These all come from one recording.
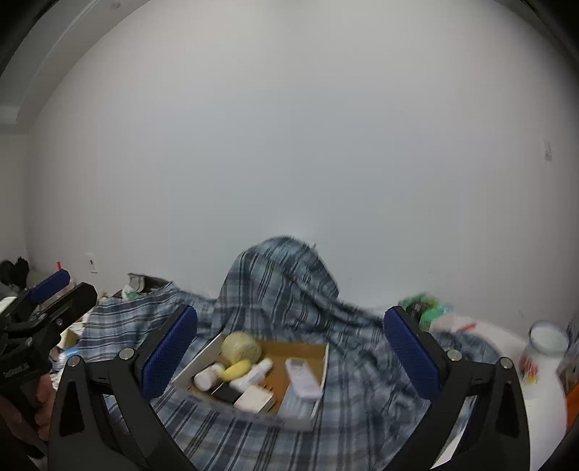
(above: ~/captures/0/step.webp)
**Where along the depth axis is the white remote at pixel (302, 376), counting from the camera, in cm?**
Around 30.6 cm.

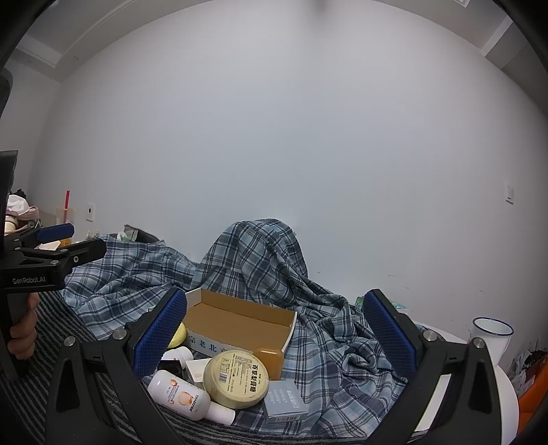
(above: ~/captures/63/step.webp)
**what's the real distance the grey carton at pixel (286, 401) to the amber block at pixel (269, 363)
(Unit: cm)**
Around 5.7 cm.

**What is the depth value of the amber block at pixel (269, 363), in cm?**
Around 22.8 cm.

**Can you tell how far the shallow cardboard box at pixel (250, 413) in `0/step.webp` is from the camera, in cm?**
Around 24.2 cm.

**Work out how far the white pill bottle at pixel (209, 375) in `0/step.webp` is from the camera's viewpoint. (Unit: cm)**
Around 29.8 cm.

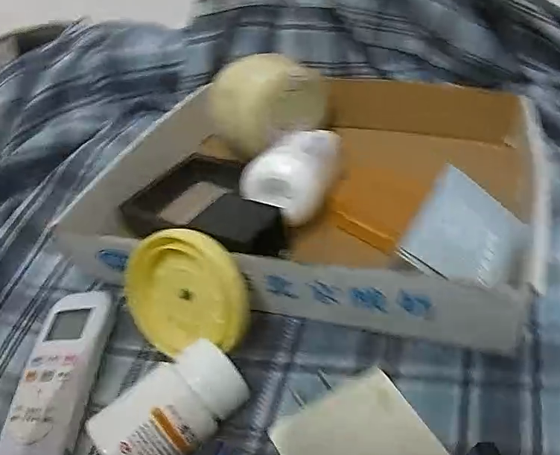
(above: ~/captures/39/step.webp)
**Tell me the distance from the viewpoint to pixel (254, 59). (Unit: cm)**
Around 27.9 cm.

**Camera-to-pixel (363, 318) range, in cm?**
Around 18.2 cm.

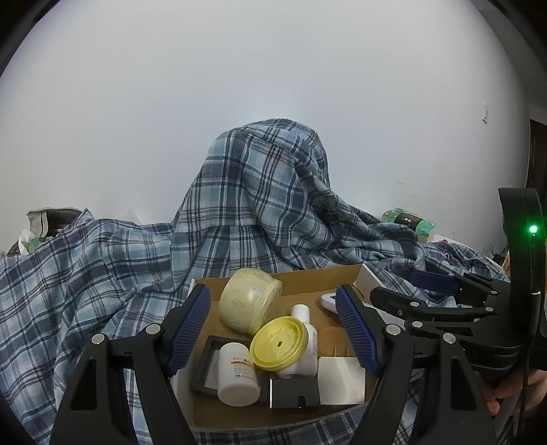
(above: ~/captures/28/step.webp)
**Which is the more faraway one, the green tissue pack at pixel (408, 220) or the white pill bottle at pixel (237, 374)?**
The green tissue pack.

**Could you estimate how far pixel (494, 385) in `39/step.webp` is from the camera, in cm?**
Around 15.7 cm.

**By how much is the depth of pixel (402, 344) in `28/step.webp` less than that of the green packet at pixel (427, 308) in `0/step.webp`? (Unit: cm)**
37.1 cm.

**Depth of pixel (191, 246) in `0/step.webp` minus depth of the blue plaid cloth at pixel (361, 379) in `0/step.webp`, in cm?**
Around 33.2 cm.

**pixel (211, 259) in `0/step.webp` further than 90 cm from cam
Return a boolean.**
False

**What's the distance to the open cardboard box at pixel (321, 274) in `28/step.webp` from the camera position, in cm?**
Around 27.9 cm.

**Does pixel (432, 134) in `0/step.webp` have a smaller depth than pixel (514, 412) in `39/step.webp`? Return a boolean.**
False

